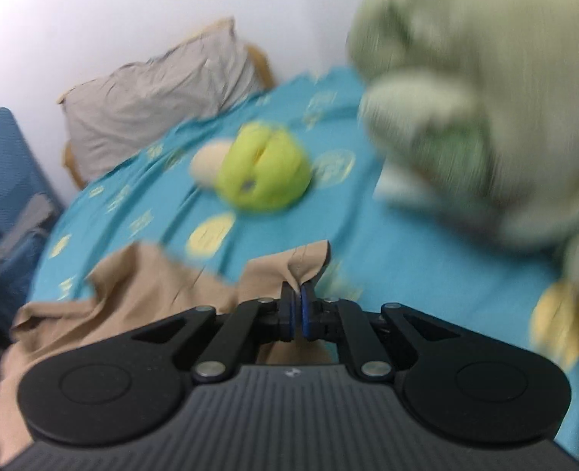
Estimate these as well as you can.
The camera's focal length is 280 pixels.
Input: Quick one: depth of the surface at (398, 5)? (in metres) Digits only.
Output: 0.145
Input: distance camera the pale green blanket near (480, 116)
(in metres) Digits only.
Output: 0.111
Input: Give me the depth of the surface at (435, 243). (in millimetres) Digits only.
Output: 248
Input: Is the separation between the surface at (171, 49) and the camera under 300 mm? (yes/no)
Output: No
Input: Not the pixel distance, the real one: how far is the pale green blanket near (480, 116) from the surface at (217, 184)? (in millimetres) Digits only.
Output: 323
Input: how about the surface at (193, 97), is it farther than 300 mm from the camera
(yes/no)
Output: Yes
